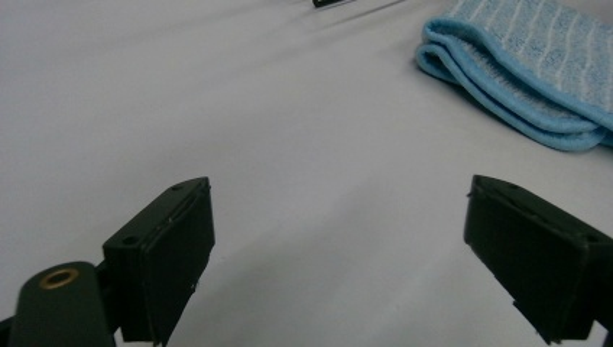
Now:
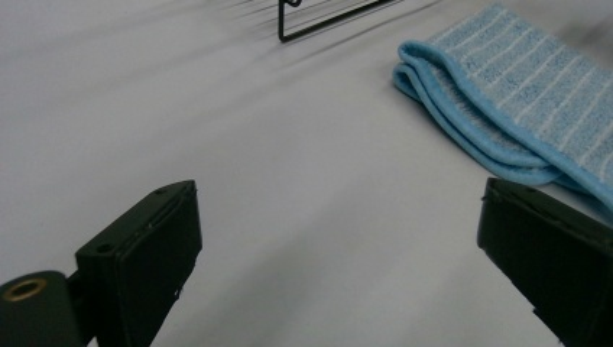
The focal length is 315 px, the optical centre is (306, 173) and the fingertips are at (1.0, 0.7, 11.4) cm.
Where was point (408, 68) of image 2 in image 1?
[437, 47]
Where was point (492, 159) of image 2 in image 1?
[541, 130]
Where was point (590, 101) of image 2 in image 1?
out of view
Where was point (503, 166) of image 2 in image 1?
[554, 136]
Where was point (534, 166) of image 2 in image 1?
[584, 131]
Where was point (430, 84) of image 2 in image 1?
[464, 61]
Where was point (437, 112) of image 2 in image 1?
[476, 89]
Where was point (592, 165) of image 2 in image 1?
out of view
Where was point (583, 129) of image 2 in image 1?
out of view
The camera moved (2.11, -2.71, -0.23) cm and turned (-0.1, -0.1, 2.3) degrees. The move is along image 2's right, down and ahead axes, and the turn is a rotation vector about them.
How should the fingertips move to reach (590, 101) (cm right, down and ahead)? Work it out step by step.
Match in image 1: out of view, so can't triangulate
Depth by eye ≈ 21.4 cm
Right of the camera ≈ 19.5 cm
Down from the camera ≈ -4.9 cm
Offset = (right, down, depth) − fingertips = (19.5, -4.9, 21.4) − (1.0, 0.7, 11.4) = (18.5, -5.6, 10.0) cm
Between the fingers? no
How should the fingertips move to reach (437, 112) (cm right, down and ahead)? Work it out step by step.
Match in image 1: (476, 89)
Lens distortion: small
With the camera's turn undone = (476, 89) rotated by (0.1, 0.1, -2.3) degrees = (473, 82)
Shift in x = 473 − 437 = 36 px
Pixels from centre = 473 − 306 = 167 px
Depth = (focal length × move right − pixels from centre × move ahead) / shift = (315 × 2.11 − 167 × (-0.23)) / 36 = (664.65 − (-38.41)) / 36 = 703.06 / 36 = 19.5 cm
Right of the camera = (x − centre x) × depth / focal length = (437 − 306) × 19.5 / 315 = 8.1 cm
Down from the camera = (y − centre y) × depth / focal length = (112 − 173) × 19.5 / 315 = -3.8 cm
Offset = (right, down, depth) − fingertips = (8.1, -3.8, 19.5) − (1.0, 0.7, 11.4) = (7.1, -4.5, 8.1) cm
Between the fingers? no
